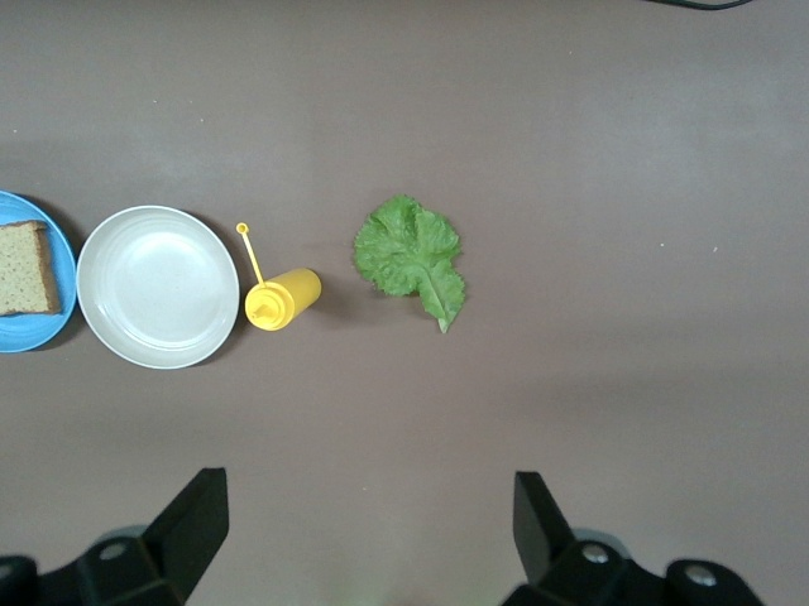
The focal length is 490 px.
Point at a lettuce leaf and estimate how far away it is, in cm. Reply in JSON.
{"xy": [406, 245], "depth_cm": 57.8}
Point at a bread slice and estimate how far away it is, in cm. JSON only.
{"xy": [29, 291], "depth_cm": 59.2}
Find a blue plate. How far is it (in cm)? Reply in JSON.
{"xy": [23, 331], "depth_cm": 60.4}
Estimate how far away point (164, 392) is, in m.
0.634
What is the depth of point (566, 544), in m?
0.111
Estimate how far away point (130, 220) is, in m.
0.580
